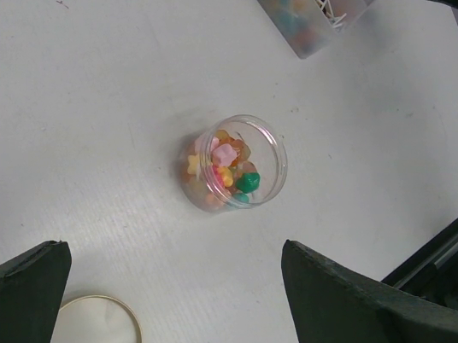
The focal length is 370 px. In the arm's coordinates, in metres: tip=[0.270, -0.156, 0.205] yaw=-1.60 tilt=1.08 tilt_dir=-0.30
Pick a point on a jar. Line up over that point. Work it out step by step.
Jar: pixel (233, 161)
Where the gripper would land: (78, 253)
Gap right in the image: about 0.127 m
Gap up in the image: about 0.083 m
Image right, in the arm's axes = (cos(yaw), sin(yaw)) = (cos(-1.60), sin(-1.60)) = (-0.029, -1.000)
Image up, in the arm's axes = (-sin(yaw), cos(yaw)) = (1.000, -0.029)
Move = gap right * image right + gap up * image up = 0.127 * (-0.029, -1.000) + 0.083 * (1.000, -0.029) = (0.079, -0.129) m
Goal = tip + move = (0.270, -0.156) + (0.079, -0.129) = (0.349, -0.285) m
Distance to move = sqrt(0.079^2 + (-0.129)^2) = 0.151 m
Lined up before moving (within 0.02 m)? 0.151 >= 0.02, so no
